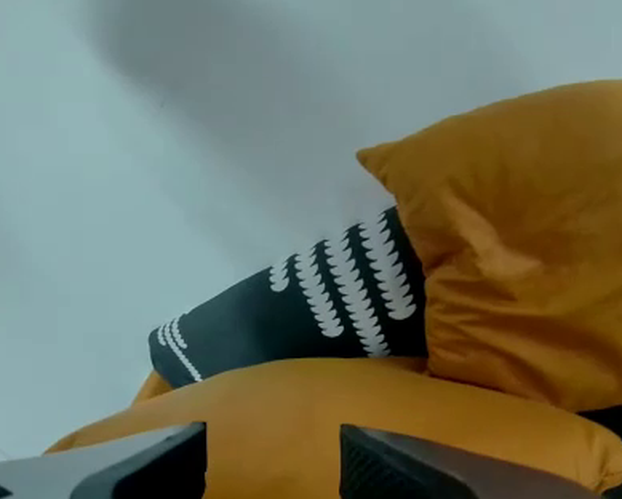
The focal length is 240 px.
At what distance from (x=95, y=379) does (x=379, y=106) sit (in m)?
1.877

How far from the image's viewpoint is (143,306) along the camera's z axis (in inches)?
29.00

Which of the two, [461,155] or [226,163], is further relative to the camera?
[226,163]

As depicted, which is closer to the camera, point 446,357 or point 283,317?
point 446,357

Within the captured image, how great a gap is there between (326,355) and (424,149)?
1.313 ft

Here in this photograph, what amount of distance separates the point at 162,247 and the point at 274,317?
0.350 m

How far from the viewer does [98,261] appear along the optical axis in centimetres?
64.4

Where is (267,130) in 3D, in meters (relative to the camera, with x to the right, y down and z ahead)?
(-0.062, -0.190, 0.374)

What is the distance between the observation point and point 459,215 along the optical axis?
211 millimetres

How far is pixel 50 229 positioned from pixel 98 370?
1.032 metres

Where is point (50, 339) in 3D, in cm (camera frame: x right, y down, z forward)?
(-154.2, 45.6, 85.8)

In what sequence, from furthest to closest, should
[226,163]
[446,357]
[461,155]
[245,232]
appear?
[245,232], [226,163], [446,357], [461,155]

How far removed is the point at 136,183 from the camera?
1.507 ft

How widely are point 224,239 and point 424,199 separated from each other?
40.4 centimetres

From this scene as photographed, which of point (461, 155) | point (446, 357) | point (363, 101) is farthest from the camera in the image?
point (363, 101)

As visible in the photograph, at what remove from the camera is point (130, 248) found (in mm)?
577

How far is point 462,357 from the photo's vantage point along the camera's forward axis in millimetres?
231

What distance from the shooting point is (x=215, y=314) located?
0.581 metres

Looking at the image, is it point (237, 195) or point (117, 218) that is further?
point (117, 218)

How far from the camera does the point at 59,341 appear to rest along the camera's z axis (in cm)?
90.5

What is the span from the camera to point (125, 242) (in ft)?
1.866

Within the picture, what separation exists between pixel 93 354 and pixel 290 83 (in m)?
1.736

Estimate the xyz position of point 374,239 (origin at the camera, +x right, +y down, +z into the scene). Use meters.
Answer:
(0.099, -0.017, 0.382)
